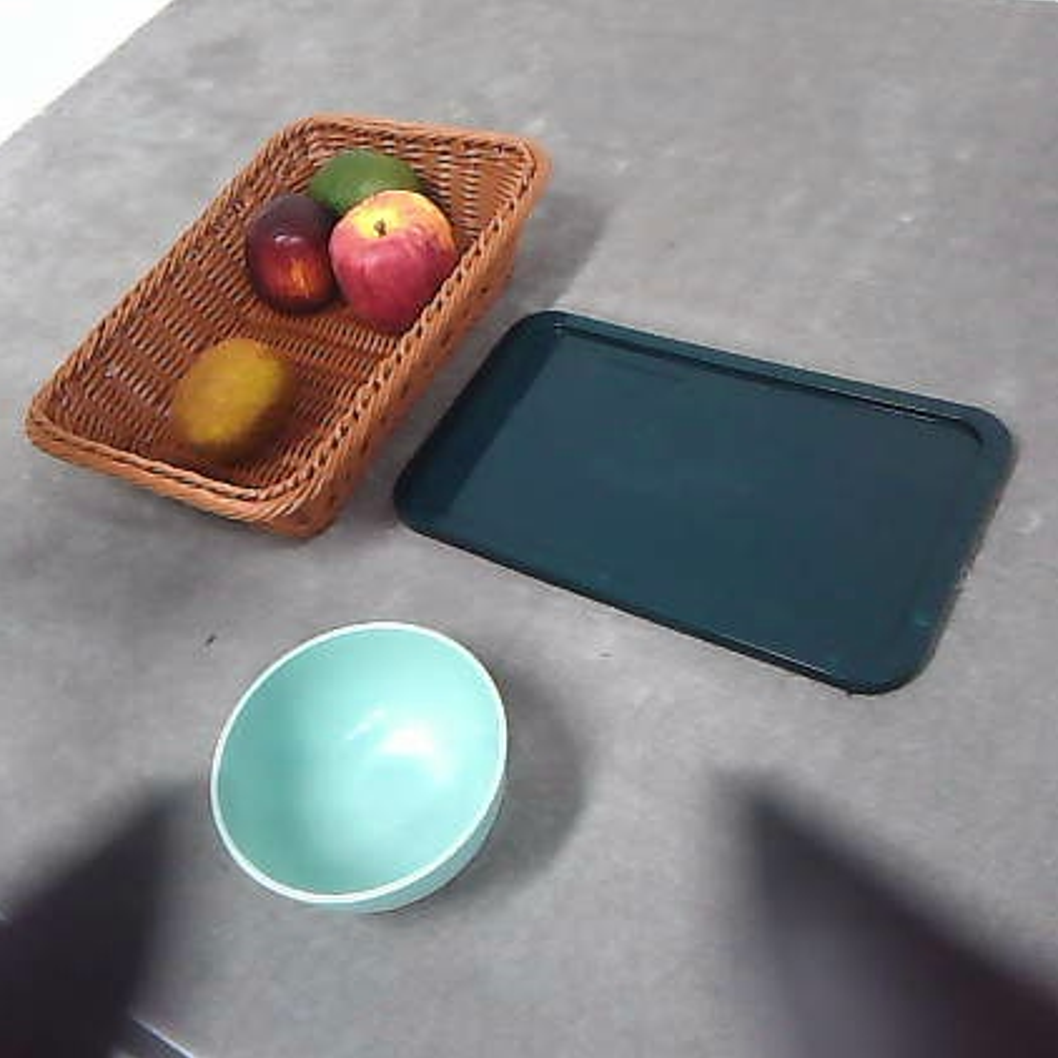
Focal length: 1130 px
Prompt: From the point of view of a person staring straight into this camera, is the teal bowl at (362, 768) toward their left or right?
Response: right

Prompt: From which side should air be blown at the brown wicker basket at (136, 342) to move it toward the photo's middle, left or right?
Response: left

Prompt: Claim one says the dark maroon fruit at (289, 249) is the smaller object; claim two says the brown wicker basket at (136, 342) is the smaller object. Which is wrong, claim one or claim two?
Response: claim two

